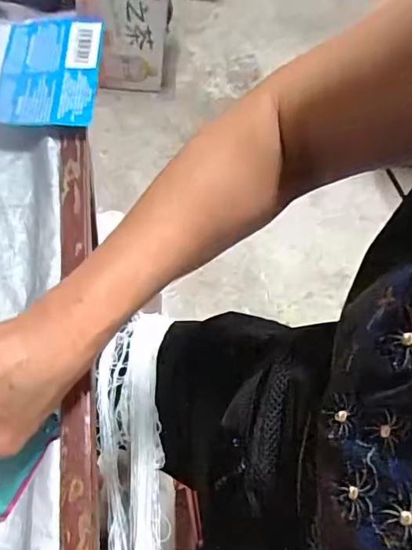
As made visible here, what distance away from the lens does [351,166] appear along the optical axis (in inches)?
15.25

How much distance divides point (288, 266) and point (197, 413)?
0.861m

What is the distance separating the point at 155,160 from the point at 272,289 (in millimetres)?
454

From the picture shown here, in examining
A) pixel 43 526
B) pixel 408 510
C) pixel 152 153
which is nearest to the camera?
pixel 408 510

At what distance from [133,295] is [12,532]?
0.535 ft

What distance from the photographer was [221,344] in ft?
1.767

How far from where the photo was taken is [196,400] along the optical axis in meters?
0.522

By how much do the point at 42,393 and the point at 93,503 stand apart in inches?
2.94

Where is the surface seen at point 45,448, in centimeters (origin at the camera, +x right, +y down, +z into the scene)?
(-10.2, 11.0, 29.1)

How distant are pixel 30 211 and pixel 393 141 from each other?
0.853 feet

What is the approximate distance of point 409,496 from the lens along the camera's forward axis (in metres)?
0.218

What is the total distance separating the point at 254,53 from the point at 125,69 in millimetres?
424

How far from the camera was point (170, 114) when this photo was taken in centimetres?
152.8

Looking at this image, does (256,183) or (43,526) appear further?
(256,183)

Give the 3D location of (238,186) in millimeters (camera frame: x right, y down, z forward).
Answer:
(18, -51, 343)

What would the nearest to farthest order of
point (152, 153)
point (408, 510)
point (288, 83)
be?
1. point (408, 510)
2. point (288, 83)
3. point (152, 153)

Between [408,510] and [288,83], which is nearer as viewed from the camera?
[408,510]

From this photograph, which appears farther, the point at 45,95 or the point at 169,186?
the point at 45,95

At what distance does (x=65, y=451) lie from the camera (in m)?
0.284

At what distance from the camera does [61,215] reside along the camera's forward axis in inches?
15.27

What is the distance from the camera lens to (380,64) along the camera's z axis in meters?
0.341

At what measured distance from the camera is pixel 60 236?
374mm

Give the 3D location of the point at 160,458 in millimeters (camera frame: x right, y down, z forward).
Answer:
(-46, 186, 475)
